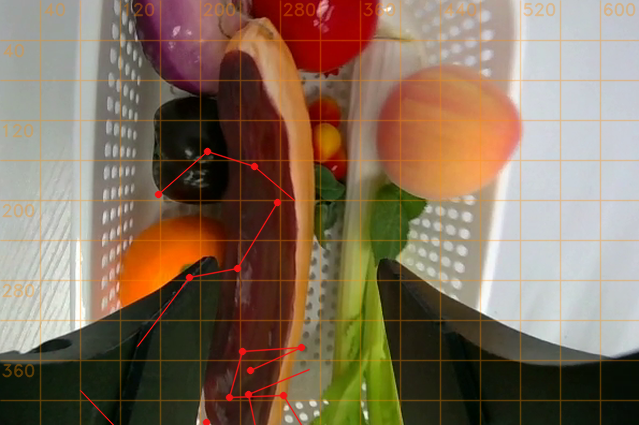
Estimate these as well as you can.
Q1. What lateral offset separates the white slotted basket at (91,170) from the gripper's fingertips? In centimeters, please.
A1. left: 9.9

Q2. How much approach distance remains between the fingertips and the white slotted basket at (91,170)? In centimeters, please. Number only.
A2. 6.0

